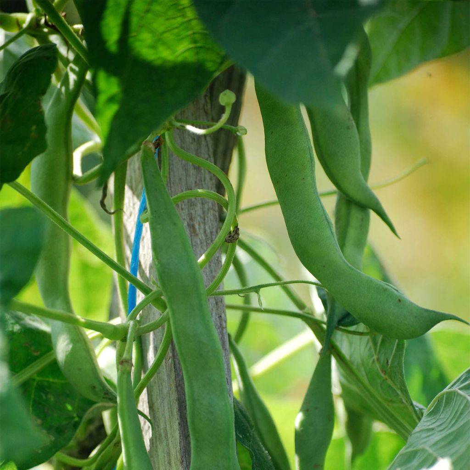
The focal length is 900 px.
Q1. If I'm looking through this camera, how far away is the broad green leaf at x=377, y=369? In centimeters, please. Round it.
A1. Approximately 39 cm

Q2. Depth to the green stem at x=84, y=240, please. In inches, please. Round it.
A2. Approximately 13 in

